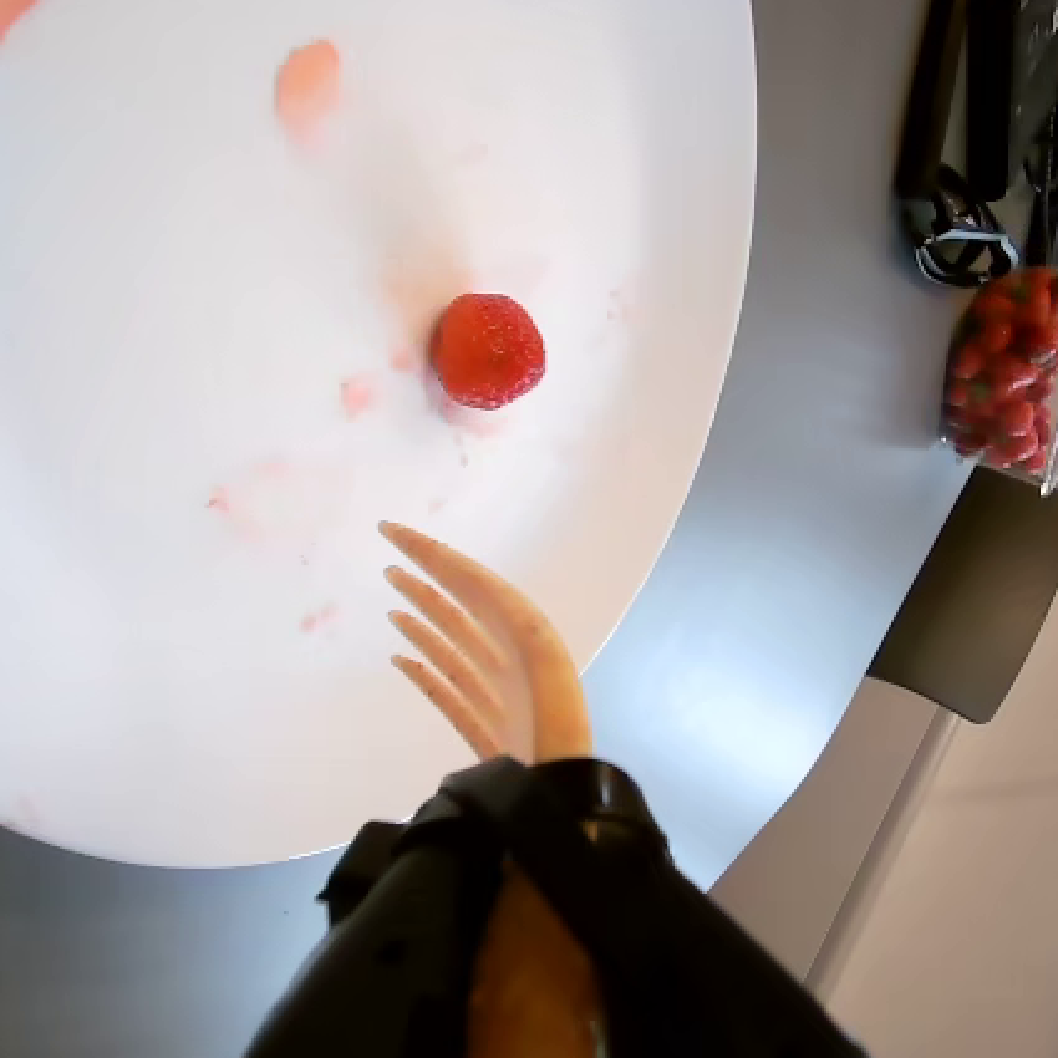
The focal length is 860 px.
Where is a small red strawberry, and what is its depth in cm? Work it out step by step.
Location: (491, 352)
Endpoints: (485, 294), (485, 409)
Size in pixels = 409 − 294 = 115 px
True size ≈ 2.7 cm
Distance = focal length × true size ÷ size in pixels = 860 × 2.7 ÷ 115 = 20.2 cm
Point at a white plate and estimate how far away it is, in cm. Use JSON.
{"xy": [103, 611], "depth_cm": 16.3}
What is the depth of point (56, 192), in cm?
13.5
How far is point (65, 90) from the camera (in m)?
0.131
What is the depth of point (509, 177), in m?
0.210
